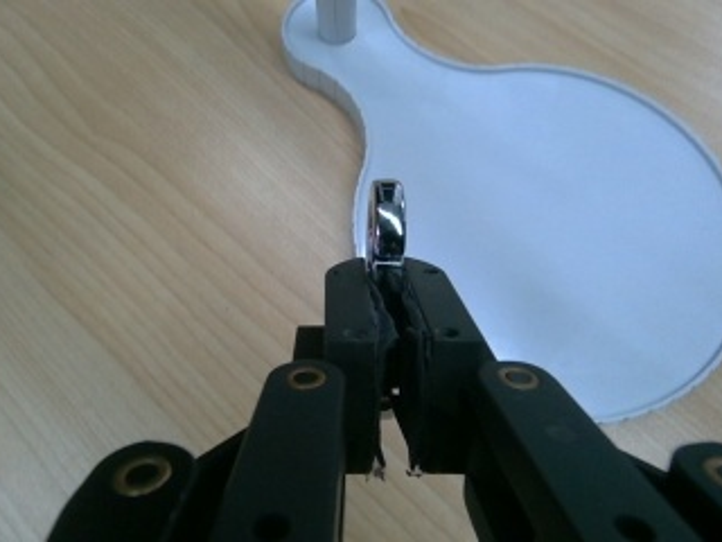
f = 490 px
What is the distance between the camera and the spot at (567, 357)?
a: 12.1 inches
b: 7.8 inches
Answer: b
Which one is closer to the lens, the spot at (540, 206) or the spot at (664, 55), in this image?
a: the spot at (664, 55)
b: the spot at (540, 206)
Answer: b
Tell me how far into the scene the spot at (75, 389) sits, measured from the camera.
a: 17.1 inches
b: 8.1 inches
Answer: b
The spot at (30, 452) is less than 10 inches from camera, true?
a: No
b: Yes
Answer: b
what depth is the spot at (177, 35) at
a: 10.6 inches
b: 5.1 inches
Answer: a
Between the spot at (664, 55) and the spot at (177, 35), what's the distance?
a: 5.0 inches
b: 2.4 inches
c: 10.4 inches
Answer: c
Is the spot at (330, 41) nearer than 20 inches to the camera or not?
a: Yes
b: No
Answer: a
